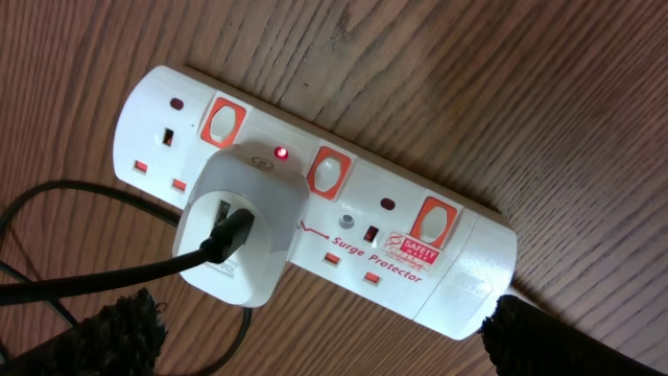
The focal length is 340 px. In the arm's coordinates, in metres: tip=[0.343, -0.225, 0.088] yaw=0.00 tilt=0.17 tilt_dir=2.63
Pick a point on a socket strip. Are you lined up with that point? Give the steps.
Socket strip: pixel (398, 239)
Where the gripper would land: (353, 214)
Gap right in the picture ~ 0.022 m
Gap up in the picture ~ -0.010 m
Picture right, in the arm's axes = (cos(yaw), sin(yaw)) = (cos(0.00), sin(0.00)) = (1.000, 0.000)
Picture up, in the arm's axes = (-sin(yaw), cos(yaw)) = (0.000, 1.000)
Move = gap right * picture right + gap up * picture up = 0.022 * (1.000, 0.000) + (-0.010) * (0.000, 1.000) = (0.022, -0.010) m
Target = tip + move = (0.343, -0.225) + (0.022, -0.010) = (0.365, -0.235) m
Distance to move = sqrt(0.022**2 + (-0.010)**2) = 0.024 m
Lined up (within 0.02 m)? 0.024 >= 0.02, so no
